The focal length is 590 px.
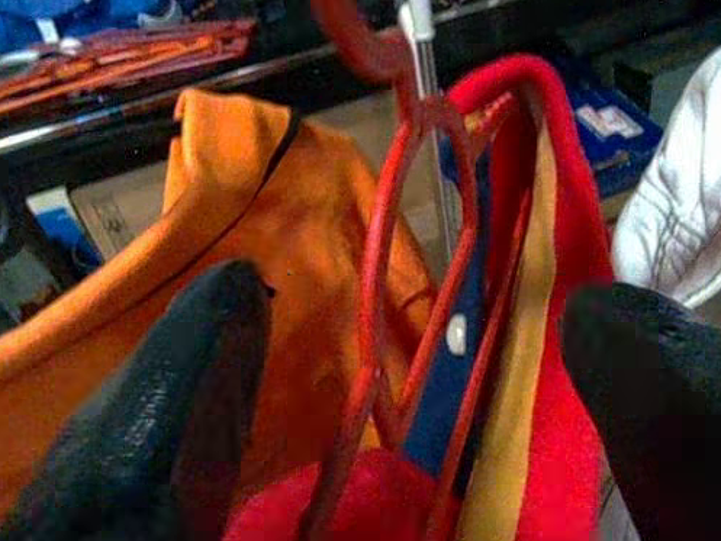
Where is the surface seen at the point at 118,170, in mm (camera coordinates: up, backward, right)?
(114, -675, -274)

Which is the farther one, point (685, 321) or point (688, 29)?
point (688, 29)

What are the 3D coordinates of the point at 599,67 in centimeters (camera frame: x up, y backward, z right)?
(37.1, -104.4, 43.8)

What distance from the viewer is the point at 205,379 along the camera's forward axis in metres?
0.069

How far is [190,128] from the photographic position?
0.223m

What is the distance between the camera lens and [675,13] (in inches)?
43.23

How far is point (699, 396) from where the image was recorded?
0.220ft

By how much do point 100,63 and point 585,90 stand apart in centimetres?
68.4

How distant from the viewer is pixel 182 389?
6.6 cm

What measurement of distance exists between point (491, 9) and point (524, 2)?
1.82 inches

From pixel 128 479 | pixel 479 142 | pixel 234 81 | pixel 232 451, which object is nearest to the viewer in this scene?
pixel 128 479

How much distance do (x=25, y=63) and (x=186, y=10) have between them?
21.9 centimetres

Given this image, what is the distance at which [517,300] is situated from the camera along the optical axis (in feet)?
0.667

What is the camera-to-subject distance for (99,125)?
0.632 meters

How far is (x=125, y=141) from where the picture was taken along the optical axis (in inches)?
25.77

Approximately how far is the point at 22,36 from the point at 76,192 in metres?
0.316

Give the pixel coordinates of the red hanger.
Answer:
(388,216)

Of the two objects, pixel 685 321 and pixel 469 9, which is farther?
pixel 469 9
